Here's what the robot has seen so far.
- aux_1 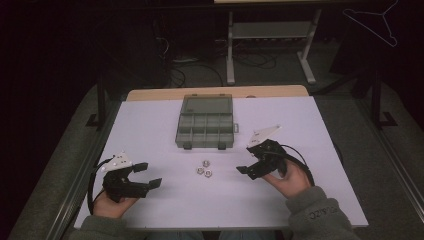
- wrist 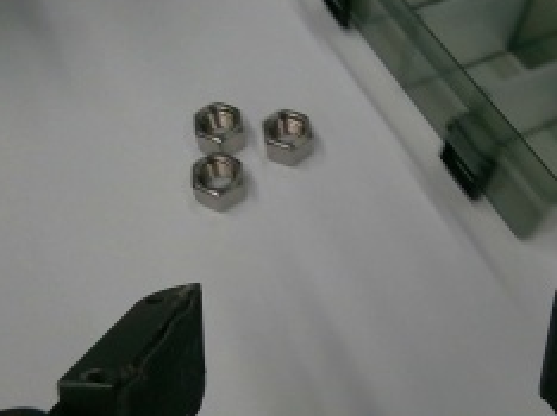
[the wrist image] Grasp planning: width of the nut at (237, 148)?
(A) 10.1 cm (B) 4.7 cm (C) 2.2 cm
(C)
